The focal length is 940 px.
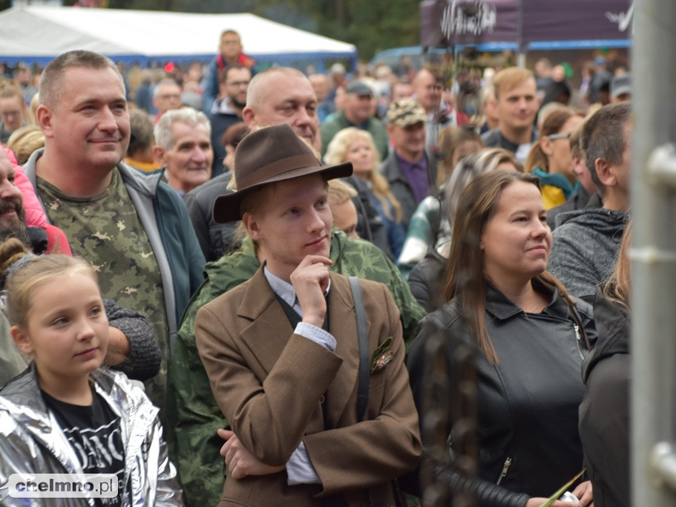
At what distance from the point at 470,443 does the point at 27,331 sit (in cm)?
188

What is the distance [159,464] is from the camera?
3066 mm

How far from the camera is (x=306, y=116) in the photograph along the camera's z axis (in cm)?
475

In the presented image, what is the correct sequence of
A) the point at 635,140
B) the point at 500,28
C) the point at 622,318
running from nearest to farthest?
1. the point at 635,140
2. the point at 622,318
3. the point at 500,28

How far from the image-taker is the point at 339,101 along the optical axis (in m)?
18.3

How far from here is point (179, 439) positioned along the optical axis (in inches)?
128

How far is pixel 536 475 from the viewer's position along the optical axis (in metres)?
3.14

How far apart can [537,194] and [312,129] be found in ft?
5.18

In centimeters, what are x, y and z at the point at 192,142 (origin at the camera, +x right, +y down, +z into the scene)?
(-95, -73, 616)

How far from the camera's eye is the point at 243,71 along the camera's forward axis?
9489 millimetres

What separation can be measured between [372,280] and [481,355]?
0.55 meters

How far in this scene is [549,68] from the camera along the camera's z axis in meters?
22.4

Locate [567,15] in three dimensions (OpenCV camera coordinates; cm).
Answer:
(344, -358, 1408)

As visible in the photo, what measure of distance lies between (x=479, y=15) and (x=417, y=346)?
2072 mm

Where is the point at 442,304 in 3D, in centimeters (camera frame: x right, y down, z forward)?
(16, 8, 147)

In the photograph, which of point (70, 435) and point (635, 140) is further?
point (70, 435)

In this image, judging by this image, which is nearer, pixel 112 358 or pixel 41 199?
pixel 112 358

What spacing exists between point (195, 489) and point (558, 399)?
50.0 inches

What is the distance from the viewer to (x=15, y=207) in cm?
339

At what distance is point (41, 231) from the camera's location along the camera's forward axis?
3463mm

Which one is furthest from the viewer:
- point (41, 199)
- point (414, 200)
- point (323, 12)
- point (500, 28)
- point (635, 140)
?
point (323, 12)

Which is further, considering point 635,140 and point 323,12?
point 323,12

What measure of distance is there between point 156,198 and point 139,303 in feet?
1.63
